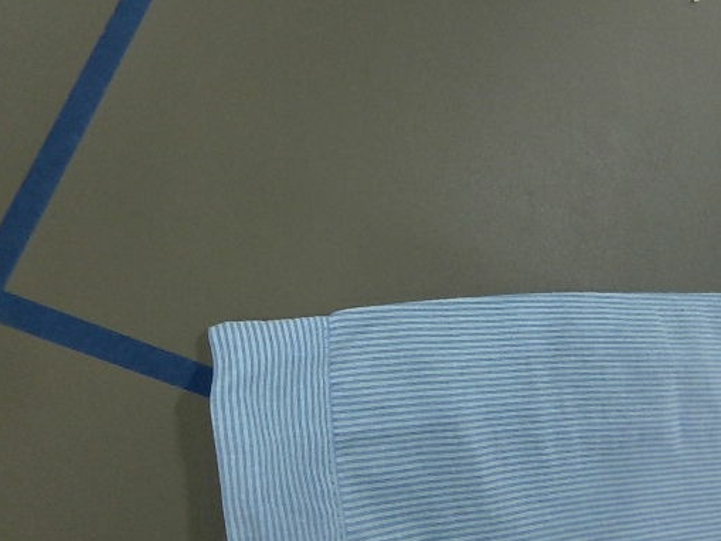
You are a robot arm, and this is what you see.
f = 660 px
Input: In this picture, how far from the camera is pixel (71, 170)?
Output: I'd say 21.8 cm.
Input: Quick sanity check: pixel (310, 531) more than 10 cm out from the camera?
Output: yes
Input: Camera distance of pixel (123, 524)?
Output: The camera is 20.6 cm from pixel (123, 524).
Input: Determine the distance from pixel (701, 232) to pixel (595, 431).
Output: It's about 12.0 cm.
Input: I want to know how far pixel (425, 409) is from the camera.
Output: Roughly 25.0 cm from the viewpoint.
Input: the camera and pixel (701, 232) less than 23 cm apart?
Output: no
